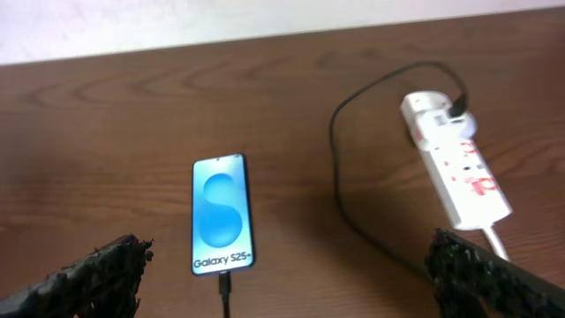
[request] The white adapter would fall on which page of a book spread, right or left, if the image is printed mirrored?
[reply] left
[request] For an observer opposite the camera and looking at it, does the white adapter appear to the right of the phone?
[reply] no
